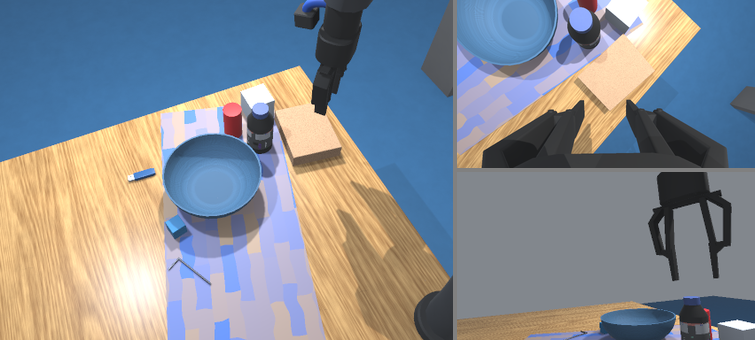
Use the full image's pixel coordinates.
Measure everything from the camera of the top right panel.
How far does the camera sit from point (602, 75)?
0.871ft

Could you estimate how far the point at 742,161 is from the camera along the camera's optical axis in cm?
114.3

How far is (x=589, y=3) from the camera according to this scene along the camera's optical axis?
227mm

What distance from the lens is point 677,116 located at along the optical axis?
1.065 meters

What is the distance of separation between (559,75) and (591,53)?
0.085 metres

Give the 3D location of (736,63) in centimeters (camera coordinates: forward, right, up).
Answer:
(102.6, 100.1, 15.8)

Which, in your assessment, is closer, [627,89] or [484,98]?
[627,89]

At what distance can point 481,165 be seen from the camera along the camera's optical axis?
31.3 cm

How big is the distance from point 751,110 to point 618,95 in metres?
1.168

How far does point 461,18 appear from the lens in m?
0.233

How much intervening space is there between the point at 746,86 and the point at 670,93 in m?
0.610

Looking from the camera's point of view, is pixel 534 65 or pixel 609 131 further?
pixel 609 131

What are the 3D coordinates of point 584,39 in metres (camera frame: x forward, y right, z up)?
(0.204, -0.032, 0.067)

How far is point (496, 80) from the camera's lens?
28.7 centimetres

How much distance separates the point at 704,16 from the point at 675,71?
437mm

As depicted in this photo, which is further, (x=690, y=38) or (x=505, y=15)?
(x=690, y=38)

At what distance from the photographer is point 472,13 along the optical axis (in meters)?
0.245

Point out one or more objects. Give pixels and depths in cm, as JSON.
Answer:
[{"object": "cube", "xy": [624, 12], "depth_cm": 22.9}, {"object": "bottle", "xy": [584, 28], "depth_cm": 17.8}, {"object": "bowl", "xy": [506, 29], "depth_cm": 27.0}, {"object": "box", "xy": [616, 72], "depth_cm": 26.6}]
